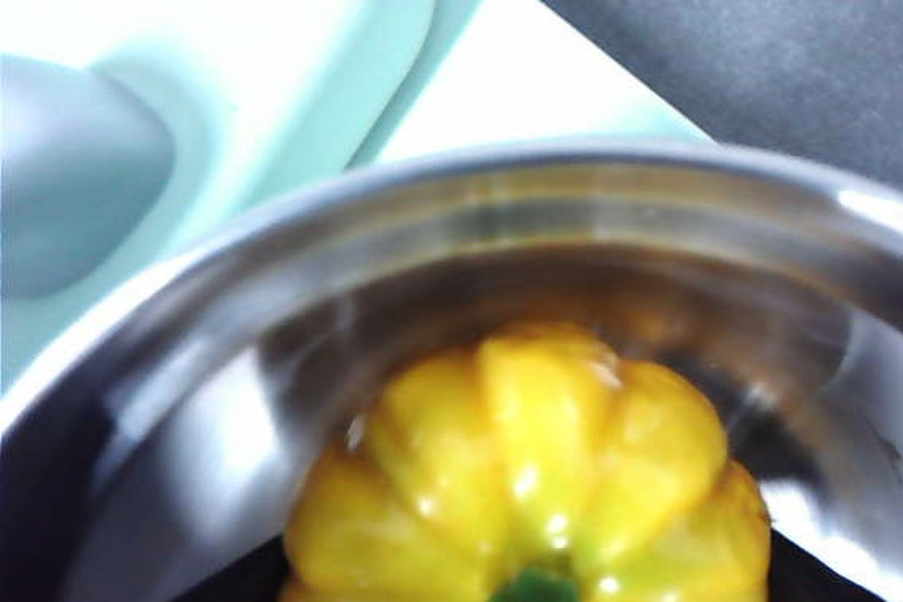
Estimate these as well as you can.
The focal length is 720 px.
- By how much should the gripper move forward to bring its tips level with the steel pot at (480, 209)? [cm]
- 0.9 cm
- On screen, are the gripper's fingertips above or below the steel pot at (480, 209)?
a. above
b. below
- b
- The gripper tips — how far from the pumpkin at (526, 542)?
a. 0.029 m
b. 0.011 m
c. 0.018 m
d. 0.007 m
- a
